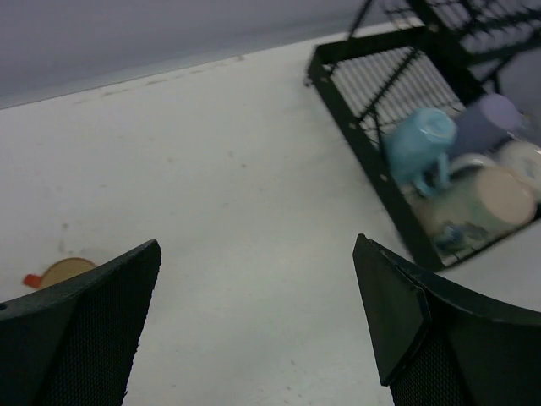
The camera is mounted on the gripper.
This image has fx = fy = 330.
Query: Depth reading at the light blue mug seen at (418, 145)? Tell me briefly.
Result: Around 17.9 inches.
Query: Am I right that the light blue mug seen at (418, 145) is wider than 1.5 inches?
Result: yes
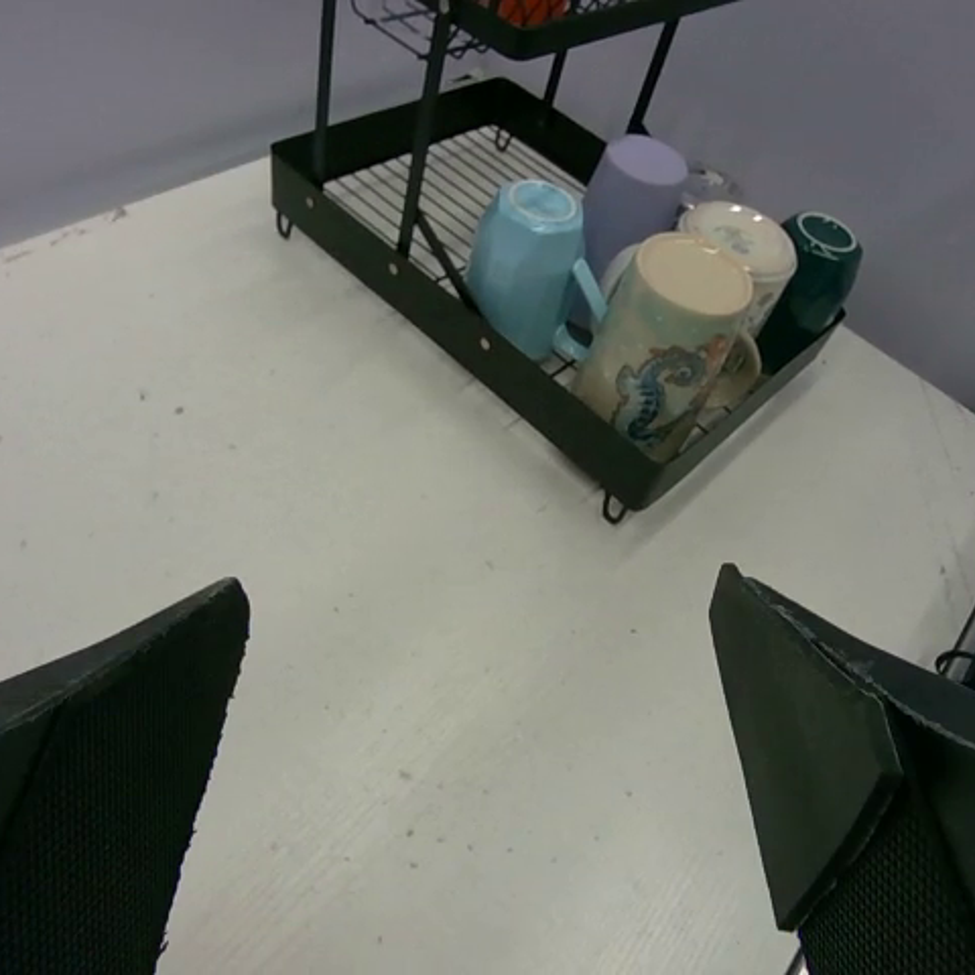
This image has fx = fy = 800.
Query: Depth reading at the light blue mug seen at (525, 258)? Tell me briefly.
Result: Around 20.4 inches.
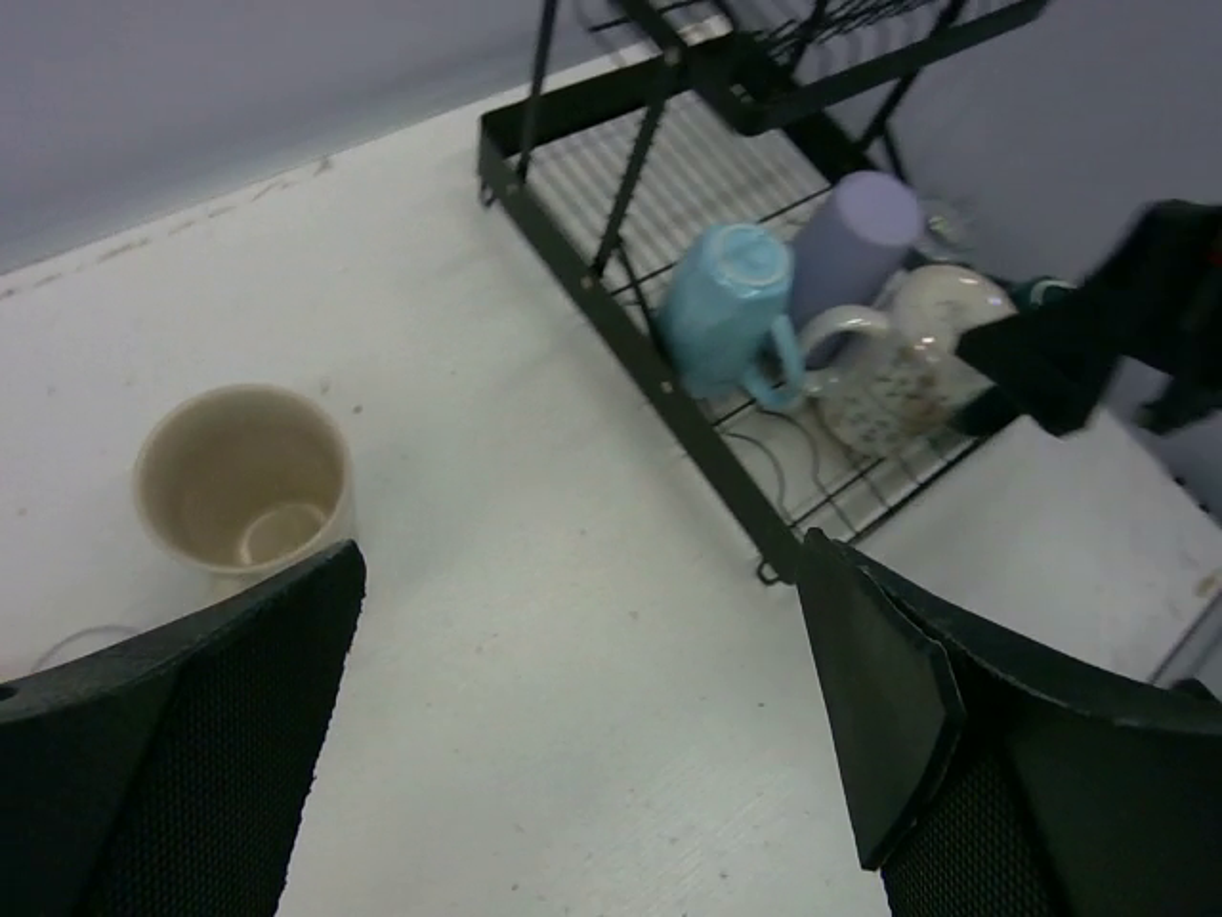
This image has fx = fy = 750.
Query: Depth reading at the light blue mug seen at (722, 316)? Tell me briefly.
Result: Around 17.9 inches.
